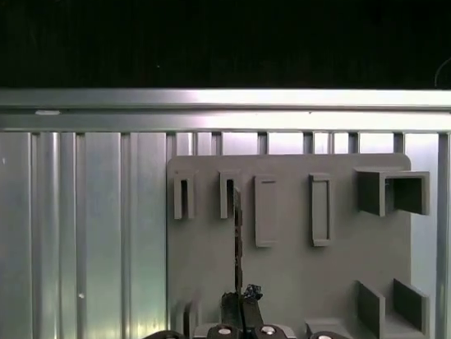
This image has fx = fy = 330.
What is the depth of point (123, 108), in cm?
28.1
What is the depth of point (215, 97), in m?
0.280
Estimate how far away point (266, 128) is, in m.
0.282
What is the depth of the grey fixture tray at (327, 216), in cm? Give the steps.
True size ≈ 20.8 cm
Edges: (167, 257), (410, 257)
Size in the image = 410 - 167 = 243 px
Depth = focal length × true size / size in the image = 330 × 20.8 / 243 = 28.2 cm
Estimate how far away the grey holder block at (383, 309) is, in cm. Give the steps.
True size ≈ 5.3 cm
Edges: (358, 311), (429, 308)
Size in the image = √((429 - 358)² + (311 - 308)²) = 71 px
Depth = focal length × true size / size in the image = 330 × 5.3 / 71 = 24.6 cm
